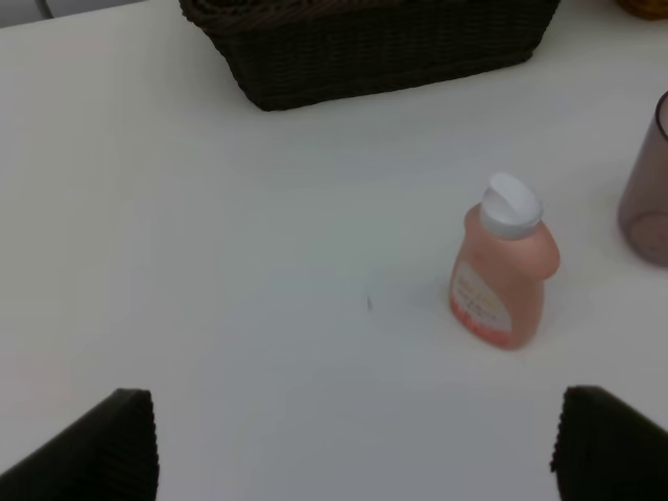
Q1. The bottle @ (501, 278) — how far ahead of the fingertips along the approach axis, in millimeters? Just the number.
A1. 187

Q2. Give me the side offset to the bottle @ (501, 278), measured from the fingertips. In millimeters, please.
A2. 79 right

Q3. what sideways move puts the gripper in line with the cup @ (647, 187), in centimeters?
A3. 17.0 right

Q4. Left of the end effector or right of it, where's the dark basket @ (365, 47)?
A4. right

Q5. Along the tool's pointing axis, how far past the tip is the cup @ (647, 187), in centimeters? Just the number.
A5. 24.1

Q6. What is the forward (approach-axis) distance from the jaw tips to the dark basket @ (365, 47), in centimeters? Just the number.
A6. 37.5

